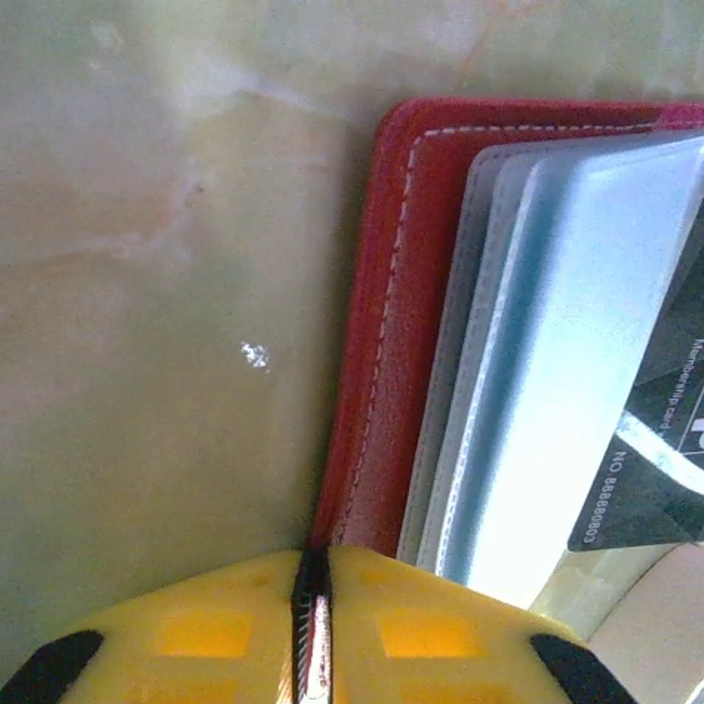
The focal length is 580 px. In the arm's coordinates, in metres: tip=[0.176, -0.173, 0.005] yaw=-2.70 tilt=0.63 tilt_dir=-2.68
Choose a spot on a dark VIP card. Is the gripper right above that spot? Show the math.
Dark VIP card: at (670, 482)
Going straight down, the gripper lands at: (313, 537)
Error right in the picture ≈ 0.088 m
Error up in the picture ≈ -0.018 m (measured in the arm's xy plane; from this camera angle, the point appears above the landing spot)
Picture right, in the arm's axes = (cos(yaw), sin(yaw)) = (cos(-2.70), sin(-2.70)) = (-0.904, -0.427)
Picture up, in the arm's axes = (-sin(yaw), cos(yaw)) = (0.427, -0.904)
Move = error right * picture right + error up * picture up = 0.088 * (-0.904, -0.427) + (-0.018) * (0.427, -0.904) = (-0.087, -0.021) m
New position = tip + move = (0.176, -0.173) + (-0.087, -0.021) = (0.089, -0.194) m
Distance to move = sqrt((-0.087)^2 + (-0.021)^2) = 0.089 m
Lined up (within 0.02 m)? 0.089 >= 0.02, so no
